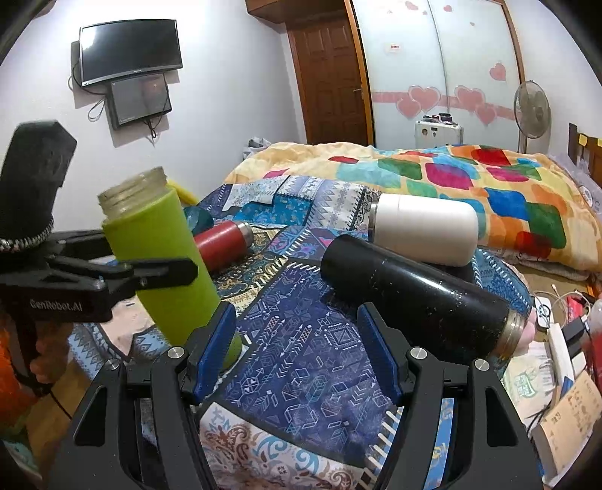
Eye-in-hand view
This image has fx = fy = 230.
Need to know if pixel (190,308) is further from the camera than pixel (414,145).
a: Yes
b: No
b
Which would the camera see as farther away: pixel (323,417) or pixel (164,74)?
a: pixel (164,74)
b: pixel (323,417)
a
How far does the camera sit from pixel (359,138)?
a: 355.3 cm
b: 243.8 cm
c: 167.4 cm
b
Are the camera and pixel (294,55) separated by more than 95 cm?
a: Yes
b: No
a
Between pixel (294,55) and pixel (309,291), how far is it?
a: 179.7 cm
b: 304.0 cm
b
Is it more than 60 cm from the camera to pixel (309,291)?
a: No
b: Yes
a
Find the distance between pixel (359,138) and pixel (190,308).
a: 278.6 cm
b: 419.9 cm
a
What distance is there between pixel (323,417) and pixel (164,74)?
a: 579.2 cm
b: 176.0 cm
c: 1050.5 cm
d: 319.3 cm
b
